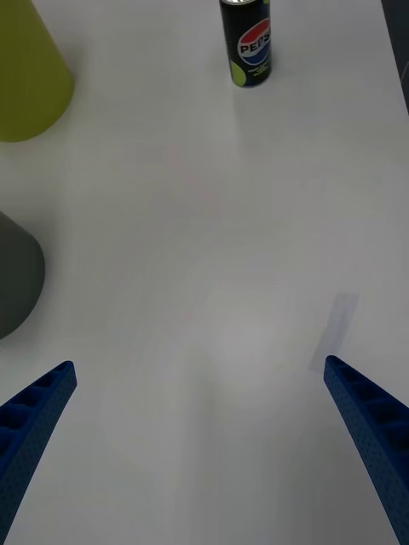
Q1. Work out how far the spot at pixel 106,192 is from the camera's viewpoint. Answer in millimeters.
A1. 432 millimeters

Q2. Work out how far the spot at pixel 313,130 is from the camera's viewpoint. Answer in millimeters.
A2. 396 millimeters

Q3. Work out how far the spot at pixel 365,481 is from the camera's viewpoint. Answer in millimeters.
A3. 278 millimeters

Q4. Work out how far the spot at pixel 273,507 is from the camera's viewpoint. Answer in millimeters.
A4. 284 millimeters

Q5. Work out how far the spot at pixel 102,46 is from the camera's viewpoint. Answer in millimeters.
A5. 520 millimeters

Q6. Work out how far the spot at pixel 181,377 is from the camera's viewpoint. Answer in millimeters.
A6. 340 millimeters

